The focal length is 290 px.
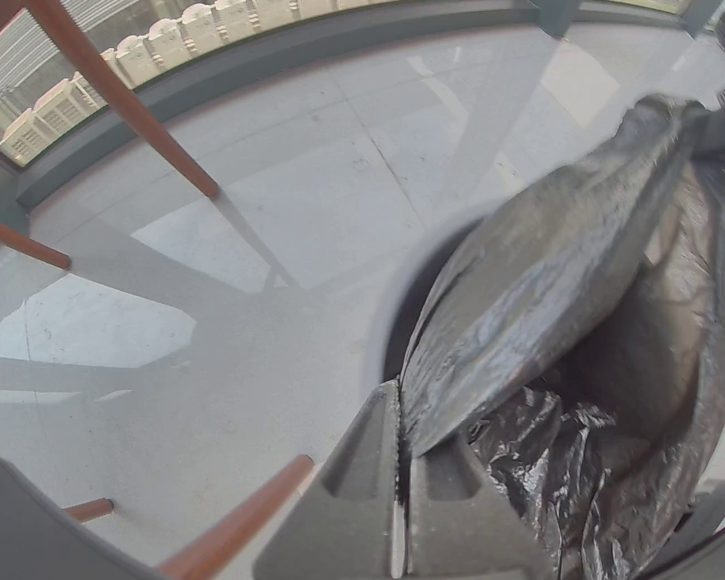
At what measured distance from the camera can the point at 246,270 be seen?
16.35 inches

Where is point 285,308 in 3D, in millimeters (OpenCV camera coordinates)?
(-106, 27, 401)

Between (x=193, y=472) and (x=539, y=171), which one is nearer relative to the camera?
(x=193, y=472)

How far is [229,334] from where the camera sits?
0.40 m

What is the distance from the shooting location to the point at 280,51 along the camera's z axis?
0.46 meters

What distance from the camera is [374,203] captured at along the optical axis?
1.406ft

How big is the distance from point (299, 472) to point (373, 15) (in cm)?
82.8

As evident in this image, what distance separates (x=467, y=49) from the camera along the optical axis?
50.5cm

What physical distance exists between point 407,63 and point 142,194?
593 millimetres

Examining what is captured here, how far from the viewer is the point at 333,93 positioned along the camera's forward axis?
0.48 metres

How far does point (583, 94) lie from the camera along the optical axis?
471mm

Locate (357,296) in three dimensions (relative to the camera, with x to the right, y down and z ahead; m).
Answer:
(-0.007, 0.009, 0.402)

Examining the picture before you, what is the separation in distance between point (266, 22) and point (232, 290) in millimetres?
561

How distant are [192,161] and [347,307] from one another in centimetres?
30.1

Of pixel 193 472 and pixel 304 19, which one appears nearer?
pixel 193 472

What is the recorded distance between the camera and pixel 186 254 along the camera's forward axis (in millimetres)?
424

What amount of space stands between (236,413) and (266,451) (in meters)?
0.06

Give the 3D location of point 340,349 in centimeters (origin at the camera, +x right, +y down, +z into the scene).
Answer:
(-2.9, 7.9, 38.6)

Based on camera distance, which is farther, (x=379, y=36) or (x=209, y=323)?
(x=379, y=36)

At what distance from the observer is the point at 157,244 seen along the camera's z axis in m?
0.43

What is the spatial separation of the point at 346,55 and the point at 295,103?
7.07 inches
